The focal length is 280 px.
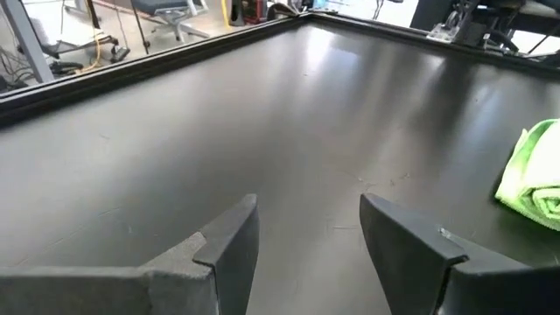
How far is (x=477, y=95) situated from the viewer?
1.560 feet

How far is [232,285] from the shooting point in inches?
2.84

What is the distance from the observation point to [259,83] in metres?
0.427

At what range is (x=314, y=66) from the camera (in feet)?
1.649

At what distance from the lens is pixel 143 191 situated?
0.235 metres

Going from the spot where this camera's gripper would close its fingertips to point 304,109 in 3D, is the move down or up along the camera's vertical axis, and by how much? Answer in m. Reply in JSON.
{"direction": "up", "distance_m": 0.086}

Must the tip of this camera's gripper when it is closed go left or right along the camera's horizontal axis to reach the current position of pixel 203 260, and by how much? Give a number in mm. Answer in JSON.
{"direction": "left", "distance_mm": 27}

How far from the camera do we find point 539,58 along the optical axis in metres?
0.579

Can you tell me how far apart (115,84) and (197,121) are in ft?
0.471

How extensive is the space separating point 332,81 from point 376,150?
0.611 feet

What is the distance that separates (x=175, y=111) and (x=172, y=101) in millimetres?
28

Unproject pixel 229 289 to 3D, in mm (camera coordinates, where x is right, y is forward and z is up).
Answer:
(-13, 70, -32)

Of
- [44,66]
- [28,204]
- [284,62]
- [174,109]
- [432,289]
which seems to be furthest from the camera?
[44,66]

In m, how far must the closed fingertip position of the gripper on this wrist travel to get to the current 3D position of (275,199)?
0.137

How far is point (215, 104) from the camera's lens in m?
0.361

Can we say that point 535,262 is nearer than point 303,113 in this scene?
Yes

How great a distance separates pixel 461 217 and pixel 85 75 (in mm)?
464

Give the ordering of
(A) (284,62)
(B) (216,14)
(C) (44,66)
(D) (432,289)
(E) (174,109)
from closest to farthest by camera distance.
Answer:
(D) (432,289)
(E) (174,109)
(A) (284,62)
(C) (44,66)
(B) (216,14)

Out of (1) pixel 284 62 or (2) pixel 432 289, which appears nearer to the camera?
(2) pixel 432 289

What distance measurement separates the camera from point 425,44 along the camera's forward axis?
2.200 feet

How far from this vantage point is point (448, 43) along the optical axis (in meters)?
0.637

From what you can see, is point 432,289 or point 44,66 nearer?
point 432,289

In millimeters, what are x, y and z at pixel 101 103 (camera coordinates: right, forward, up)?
(-212, 330, 66)

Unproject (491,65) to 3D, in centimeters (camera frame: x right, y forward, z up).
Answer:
(46.1, 61.8, 20.9)

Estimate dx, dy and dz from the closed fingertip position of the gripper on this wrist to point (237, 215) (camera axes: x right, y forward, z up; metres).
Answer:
(-0.023, -0.027, 0.003)

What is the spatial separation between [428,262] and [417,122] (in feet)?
1.178

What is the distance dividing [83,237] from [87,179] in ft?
0.203
